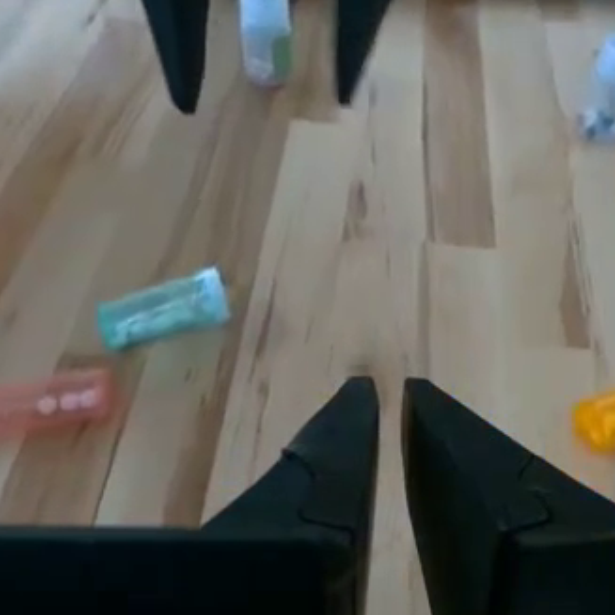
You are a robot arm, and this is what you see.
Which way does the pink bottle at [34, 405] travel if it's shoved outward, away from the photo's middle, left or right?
left

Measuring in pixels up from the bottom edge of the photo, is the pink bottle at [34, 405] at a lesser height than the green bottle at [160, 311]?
yes

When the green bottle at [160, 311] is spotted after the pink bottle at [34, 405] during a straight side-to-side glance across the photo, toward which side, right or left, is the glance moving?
right

